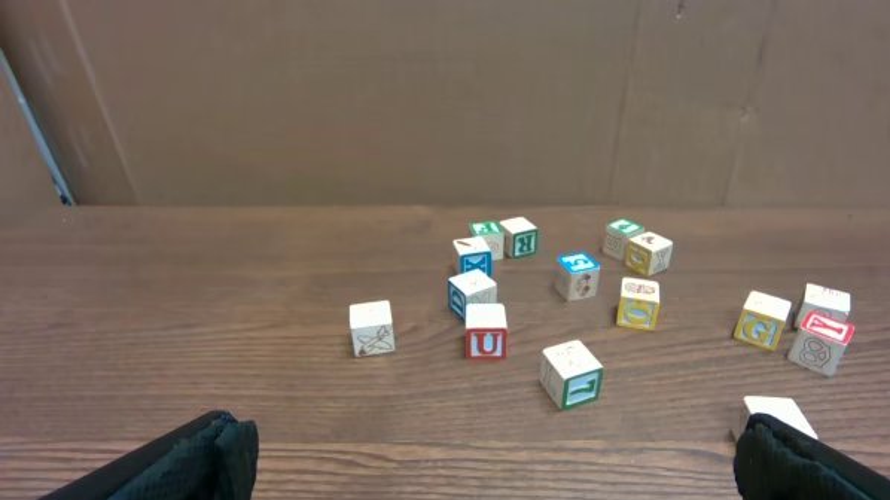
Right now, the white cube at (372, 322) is 27 centimetres from the gripper tips.
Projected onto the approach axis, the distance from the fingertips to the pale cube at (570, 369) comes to 18 centimetres.
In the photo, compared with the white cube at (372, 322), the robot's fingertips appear lower.
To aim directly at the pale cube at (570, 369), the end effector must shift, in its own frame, down.
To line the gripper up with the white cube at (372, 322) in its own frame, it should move 8 centimetres to the left and 12 centimetres down.
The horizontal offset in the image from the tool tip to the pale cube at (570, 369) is 6 centimetres to the right.
